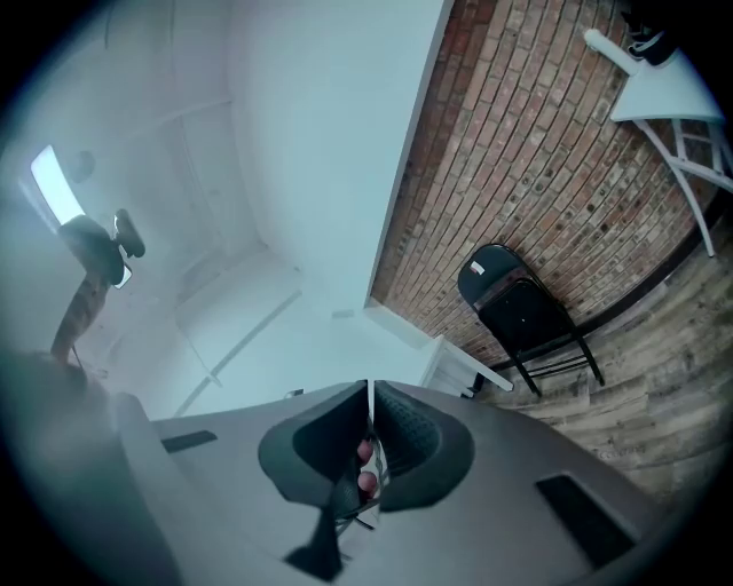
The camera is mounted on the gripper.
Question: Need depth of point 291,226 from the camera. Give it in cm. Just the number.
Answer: 138.7

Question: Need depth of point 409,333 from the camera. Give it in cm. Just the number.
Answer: 155.4

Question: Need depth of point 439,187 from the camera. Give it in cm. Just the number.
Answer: 70.5

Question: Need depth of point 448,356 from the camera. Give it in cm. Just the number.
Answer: 147.8

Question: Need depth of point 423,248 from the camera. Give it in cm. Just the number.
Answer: 99.7

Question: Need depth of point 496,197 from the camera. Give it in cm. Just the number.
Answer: 58.4

